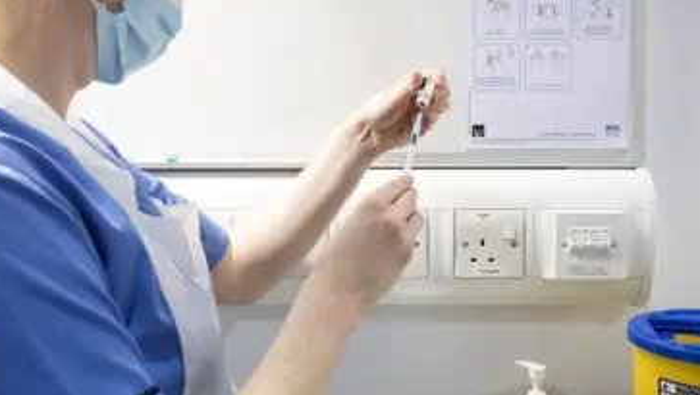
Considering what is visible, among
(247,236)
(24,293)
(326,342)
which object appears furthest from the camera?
(247,236)

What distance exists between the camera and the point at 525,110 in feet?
4.13

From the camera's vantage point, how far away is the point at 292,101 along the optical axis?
1.25 metres

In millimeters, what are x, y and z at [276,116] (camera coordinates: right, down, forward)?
(-106, -117, 1253)

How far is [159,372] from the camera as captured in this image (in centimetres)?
80

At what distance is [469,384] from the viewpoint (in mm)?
1308

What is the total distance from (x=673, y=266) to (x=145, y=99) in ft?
2.60

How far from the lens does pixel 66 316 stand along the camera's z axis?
65cm

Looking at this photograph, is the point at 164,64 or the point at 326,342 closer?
the point at 326,342

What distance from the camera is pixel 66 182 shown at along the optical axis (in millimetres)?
732

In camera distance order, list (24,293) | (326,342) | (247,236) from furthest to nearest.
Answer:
(247,236), (326,342), (24,293)

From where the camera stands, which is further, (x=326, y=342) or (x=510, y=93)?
(x=510, y=93)

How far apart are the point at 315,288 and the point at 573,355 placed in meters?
0.60

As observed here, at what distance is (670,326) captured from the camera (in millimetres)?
1113

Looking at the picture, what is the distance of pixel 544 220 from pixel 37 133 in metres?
0.72

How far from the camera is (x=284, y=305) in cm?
127

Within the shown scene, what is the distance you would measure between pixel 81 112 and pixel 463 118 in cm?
55

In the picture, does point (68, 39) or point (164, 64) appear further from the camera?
point (164, 64)

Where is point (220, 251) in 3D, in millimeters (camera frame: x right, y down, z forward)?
(-163, 68, 1099)

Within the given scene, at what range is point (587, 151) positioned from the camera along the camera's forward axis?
127cm

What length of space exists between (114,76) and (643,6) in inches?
29.7

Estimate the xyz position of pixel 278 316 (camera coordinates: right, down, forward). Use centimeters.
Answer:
(-10, 17, 128)

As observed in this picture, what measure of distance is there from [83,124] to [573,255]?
0.67 meters
